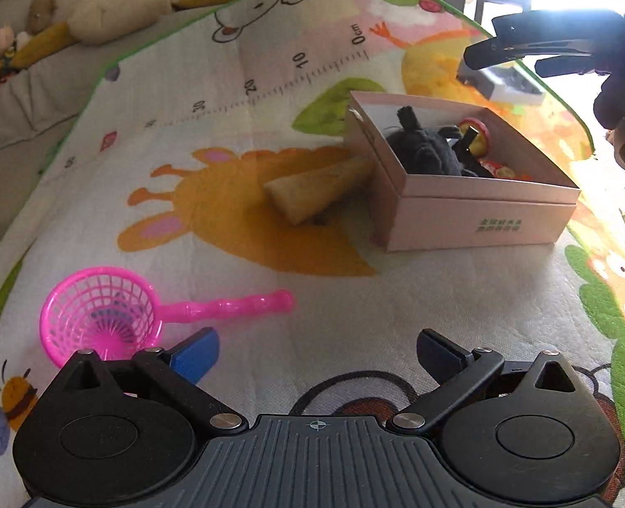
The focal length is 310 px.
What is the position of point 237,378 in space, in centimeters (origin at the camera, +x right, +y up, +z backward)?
(-4.3, -7.1, -16.4)

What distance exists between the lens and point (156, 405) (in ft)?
0.204

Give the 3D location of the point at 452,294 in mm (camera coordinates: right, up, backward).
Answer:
(102, -29, -210)

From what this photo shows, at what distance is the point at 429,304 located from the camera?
203mm

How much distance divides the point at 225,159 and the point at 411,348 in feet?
0.891

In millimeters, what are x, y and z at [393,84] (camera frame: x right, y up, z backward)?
(123, 260, -415)

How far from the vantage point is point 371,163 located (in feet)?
0.815

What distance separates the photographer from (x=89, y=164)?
44.2 centimetres

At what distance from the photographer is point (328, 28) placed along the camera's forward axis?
0.423 meters

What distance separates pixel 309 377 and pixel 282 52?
1.665 feet

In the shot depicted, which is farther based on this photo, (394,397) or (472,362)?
(394,397)

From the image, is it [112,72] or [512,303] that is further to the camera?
[112,72]

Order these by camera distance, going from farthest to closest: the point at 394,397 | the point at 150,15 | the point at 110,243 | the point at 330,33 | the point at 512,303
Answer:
the point at 150,15 > the point at 330,33 > the point at 110,243 > the point at 512,303 > the point at 394,397

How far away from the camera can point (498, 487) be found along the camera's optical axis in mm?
36

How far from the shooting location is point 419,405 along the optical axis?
2.62 inches

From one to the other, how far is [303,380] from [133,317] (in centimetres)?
11.9

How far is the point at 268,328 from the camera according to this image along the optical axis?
0.619 feet

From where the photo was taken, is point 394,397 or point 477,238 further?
point 477,238

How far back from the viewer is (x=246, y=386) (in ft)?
0.526

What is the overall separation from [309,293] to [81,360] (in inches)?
5.97

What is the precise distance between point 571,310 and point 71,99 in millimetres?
1386

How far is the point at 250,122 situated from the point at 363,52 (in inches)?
8.35

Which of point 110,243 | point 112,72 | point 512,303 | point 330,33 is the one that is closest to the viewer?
point 512,303
